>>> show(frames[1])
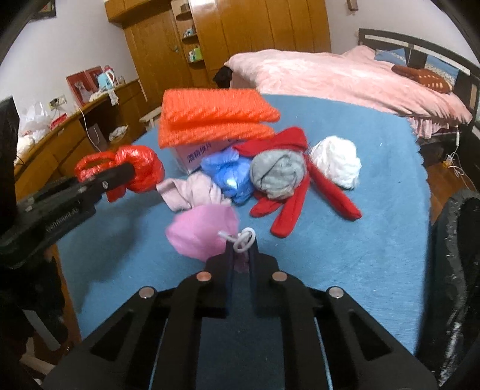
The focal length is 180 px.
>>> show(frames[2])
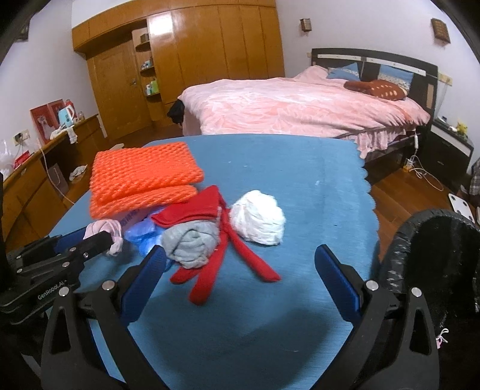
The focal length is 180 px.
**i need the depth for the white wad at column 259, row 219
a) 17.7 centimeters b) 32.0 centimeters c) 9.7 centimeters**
a

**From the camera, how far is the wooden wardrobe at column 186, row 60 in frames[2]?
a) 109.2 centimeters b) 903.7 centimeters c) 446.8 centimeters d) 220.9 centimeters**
d

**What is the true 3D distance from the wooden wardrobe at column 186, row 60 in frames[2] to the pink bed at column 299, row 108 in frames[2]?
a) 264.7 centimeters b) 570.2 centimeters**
a

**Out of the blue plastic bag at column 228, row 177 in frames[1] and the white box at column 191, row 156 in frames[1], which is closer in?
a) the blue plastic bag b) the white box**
a

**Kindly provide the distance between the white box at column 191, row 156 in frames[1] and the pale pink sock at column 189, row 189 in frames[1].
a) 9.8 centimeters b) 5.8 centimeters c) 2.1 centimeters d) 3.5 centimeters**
b

